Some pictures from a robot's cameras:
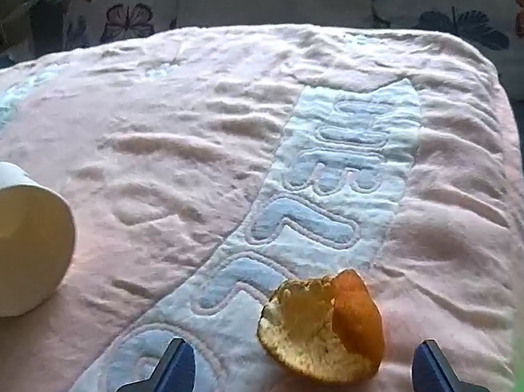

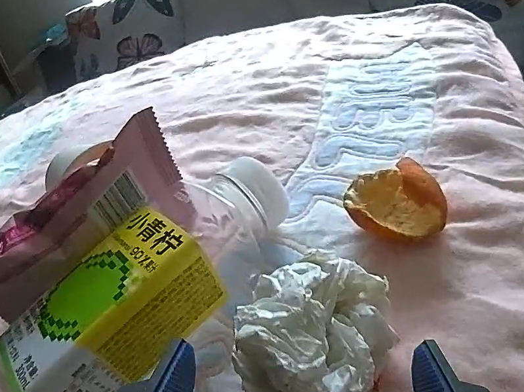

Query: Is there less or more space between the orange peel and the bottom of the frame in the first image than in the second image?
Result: Less.
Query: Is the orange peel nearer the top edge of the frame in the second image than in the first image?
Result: Yes.
